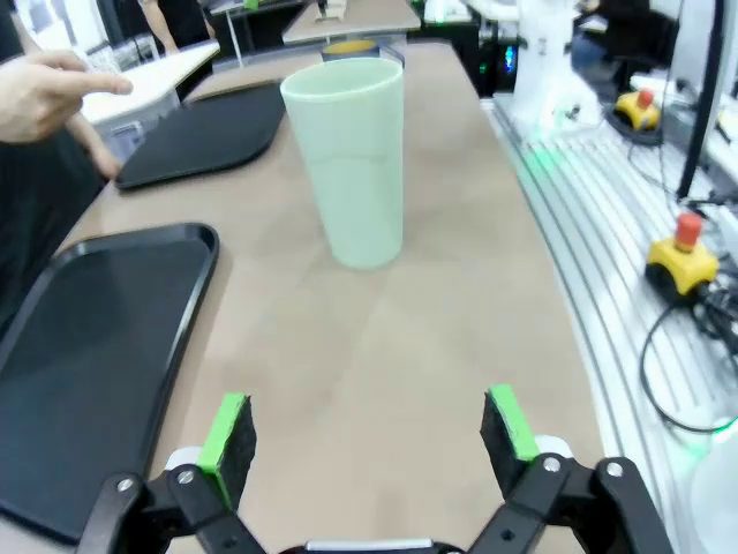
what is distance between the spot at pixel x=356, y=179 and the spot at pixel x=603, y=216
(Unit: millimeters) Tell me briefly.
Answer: The distance is about 497 mm.
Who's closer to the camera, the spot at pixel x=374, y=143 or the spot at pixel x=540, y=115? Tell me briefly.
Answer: The spot at pixel x=374, y=143 is in front.
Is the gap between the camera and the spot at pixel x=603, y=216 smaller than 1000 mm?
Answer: yes
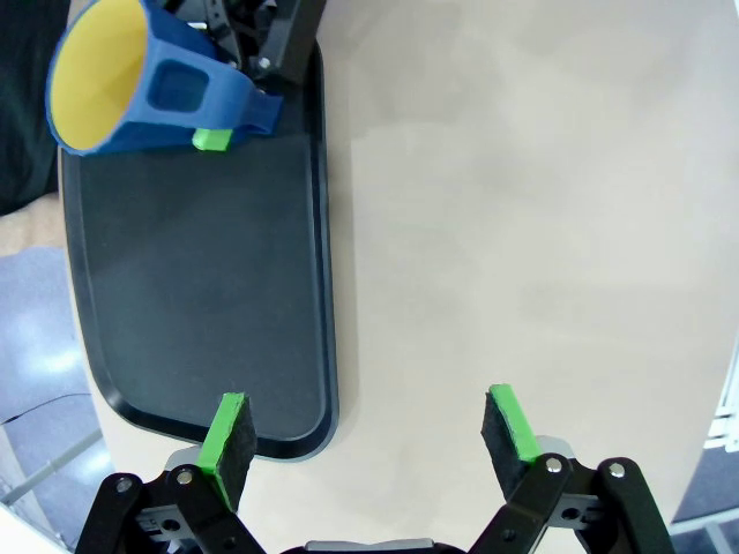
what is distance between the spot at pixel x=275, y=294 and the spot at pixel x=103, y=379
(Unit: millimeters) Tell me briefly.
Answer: The distance is about 232 mm.
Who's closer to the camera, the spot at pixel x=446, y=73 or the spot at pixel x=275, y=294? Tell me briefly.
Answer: The spot at pixel x=446, y=73 is in front.
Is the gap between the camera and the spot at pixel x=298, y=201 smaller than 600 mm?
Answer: yes
